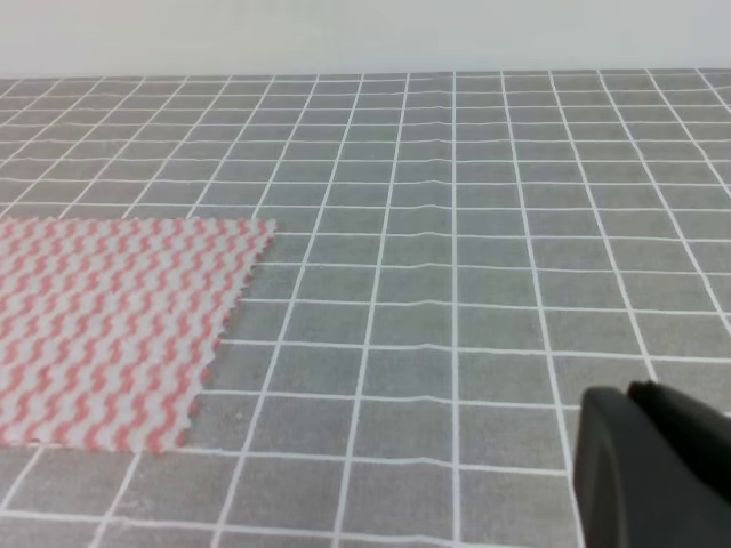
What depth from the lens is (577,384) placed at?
33.1 cm

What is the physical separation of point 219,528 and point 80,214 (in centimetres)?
30.7

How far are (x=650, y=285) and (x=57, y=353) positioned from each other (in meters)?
0.326

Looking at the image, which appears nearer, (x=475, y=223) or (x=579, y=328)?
(x=579, y=328)

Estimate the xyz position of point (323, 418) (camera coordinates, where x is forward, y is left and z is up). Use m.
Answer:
(0.320, 0.013, -0.057)

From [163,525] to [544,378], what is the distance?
184mm

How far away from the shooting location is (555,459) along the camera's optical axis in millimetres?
294

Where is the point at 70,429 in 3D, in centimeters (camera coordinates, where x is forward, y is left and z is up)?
(32.3, 13.0, -6.3)

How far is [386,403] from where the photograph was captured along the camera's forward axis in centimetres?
32.6

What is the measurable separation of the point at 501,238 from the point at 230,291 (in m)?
0.174

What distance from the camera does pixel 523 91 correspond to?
65.1cm

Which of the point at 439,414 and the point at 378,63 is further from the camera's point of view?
the point at 378,63

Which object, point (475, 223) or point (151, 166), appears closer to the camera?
point (475, 223)

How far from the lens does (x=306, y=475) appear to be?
0.293 metres

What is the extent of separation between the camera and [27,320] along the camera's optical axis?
1.299 ft

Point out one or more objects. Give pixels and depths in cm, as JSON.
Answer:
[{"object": "gridded grey cloth", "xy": [480, 228], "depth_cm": 45.3}]

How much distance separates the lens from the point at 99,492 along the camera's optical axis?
0.292 m

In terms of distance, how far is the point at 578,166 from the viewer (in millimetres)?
521
